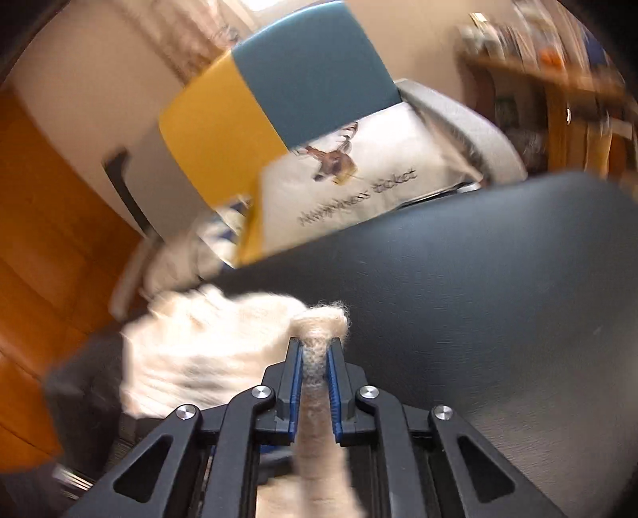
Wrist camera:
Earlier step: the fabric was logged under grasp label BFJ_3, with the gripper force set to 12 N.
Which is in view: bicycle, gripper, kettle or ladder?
Gripper

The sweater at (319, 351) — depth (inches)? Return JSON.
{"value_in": 4.4}

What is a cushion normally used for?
It is used to make a seat more comfortable or to support the back.

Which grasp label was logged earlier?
The grasp label logged earlier was BFJ_3.

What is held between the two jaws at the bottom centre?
It is a piece of cream, fuzzy knitted fabric.

